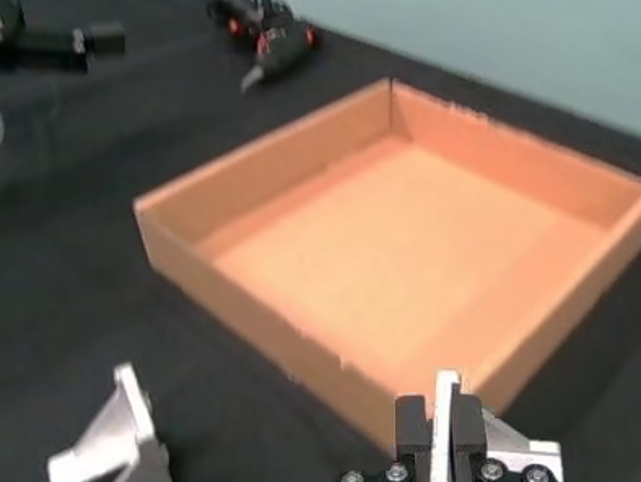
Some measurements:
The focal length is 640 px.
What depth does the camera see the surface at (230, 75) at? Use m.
0.558
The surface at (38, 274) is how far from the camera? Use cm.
36.6
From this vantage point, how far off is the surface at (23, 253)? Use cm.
38.0
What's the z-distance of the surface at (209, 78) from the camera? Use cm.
55.3
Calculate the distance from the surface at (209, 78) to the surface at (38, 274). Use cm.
25.1
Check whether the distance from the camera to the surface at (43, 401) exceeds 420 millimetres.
no
